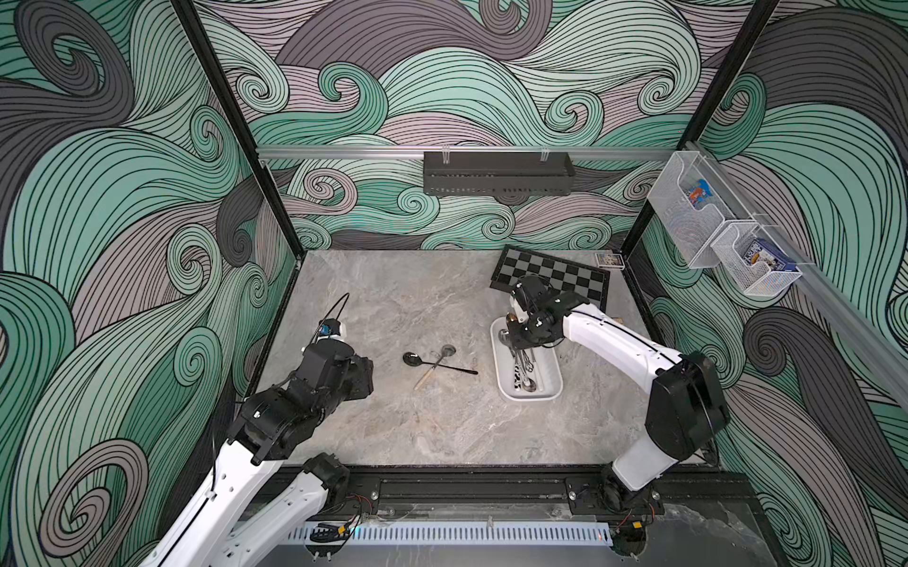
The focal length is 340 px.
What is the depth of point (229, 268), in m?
0.886
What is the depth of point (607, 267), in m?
1.178
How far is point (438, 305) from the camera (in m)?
1.084
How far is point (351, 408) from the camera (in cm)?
87.6
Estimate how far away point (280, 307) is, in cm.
114.0
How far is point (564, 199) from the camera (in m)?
1.121
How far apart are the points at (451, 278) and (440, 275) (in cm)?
4.3
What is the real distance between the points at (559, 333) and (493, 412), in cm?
35.7
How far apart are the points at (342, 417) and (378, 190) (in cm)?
67.8
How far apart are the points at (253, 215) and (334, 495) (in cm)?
78.0
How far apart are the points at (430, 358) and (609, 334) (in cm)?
54.0
